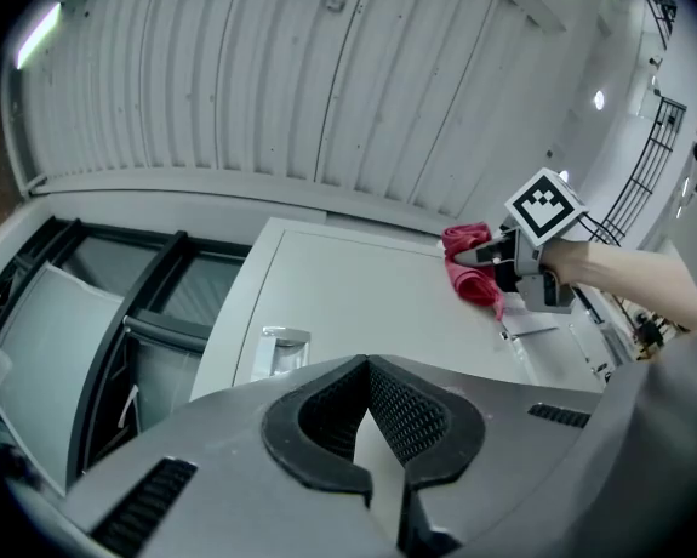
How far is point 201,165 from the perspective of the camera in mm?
1017

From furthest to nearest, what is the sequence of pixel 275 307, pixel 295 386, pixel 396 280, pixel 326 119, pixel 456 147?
pixel 456 147, pixel 326 119, pixel 396 280, pixel 275 307, pixel 295 386

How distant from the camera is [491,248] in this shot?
19.8cm

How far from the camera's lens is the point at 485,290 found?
22.9 centimetres

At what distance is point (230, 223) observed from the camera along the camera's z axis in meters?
1.089

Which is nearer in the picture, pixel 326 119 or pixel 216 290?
pixel 326 119

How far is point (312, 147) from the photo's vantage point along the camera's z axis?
101.1 cm

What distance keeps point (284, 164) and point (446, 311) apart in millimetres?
1315

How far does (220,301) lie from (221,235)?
0.470m

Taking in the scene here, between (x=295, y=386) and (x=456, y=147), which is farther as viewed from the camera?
(x=456, y=147)

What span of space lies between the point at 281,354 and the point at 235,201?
121.0 centimetres

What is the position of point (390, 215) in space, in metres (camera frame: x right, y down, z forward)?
(0.289, -0.436, 1.188)

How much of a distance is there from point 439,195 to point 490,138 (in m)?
0.592

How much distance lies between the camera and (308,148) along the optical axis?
1016 mm

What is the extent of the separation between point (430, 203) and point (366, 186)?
538 mm

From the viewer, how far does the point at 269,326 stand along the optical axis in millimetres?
156

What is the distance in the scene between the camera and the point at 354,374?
94 mm

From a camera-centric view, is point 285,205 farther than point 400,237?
No

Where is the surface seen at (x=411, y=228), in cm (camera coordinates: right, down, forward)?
(47.4, -37.8, 129.9)

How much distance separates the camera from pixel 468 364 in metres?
0.168

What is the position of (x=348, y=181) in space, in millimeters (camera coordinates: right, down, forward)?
(-6, -686, 1187)

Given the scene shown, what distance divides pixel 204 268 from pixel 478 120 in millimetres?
2185

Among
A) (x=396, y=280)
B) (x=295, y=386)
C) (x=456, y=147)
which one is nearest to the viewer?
(x=295, y=386)
